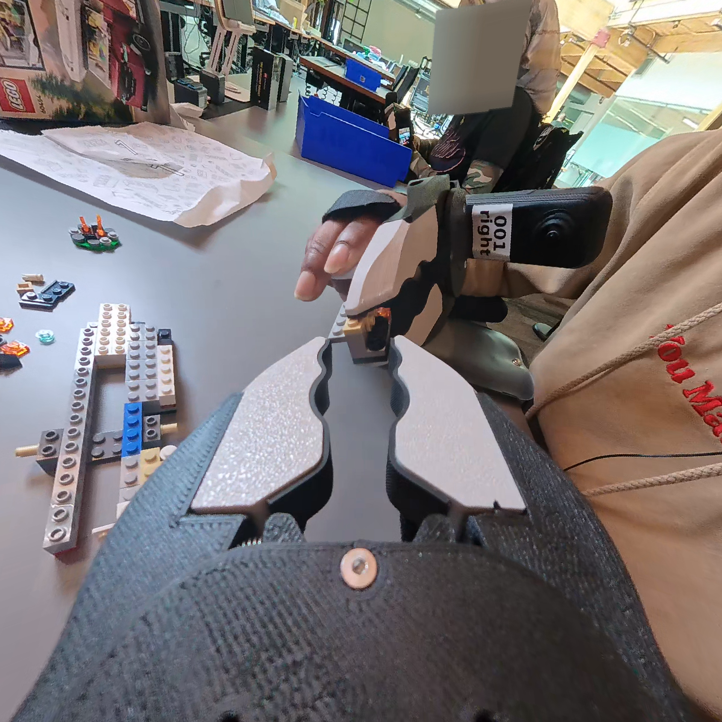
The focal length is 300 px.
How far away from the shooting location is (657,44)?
171.26 inches

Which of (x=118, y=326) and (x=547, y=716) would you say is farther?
(x=118, y=326)

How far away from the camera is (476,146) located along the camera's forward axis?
0.951 meters

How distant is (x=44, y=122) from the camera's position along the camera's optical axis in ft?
1.217

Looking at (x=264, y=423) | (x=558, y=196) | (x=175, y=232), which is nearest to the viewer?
(x=264, y=423)

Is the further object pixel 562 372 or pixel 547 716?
pixel 562 372

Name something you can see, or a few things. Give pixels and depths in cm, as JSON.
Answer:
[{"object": "small brick sub-assembly", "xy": [367, 336], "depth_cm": 13.5}, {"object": "chassis", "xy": [113, 390], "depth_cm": 18.6}]

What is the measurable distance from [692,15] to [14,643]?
22.740 ft

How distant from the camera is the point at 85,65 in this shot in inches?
14.67

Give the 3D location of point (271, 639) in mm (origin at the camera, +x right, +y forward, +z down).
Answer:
(-12, 42, 39)

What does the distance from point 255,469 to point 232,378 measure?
16.7 centimetres

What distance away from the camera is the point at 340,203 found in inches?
6.73

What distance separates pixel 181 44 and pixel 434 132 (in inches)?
127.14

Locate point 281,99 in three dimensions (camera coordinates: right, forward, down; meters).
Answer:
(-0.293, 1.123, -0.969)

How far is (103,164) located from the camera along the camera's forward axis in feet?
1.103

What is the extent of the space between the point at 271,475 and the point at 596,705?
0.200 feet

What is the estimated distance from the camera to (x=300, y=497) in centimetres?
6.9

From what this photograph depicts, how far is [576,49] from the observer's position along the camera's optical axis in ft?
15.590
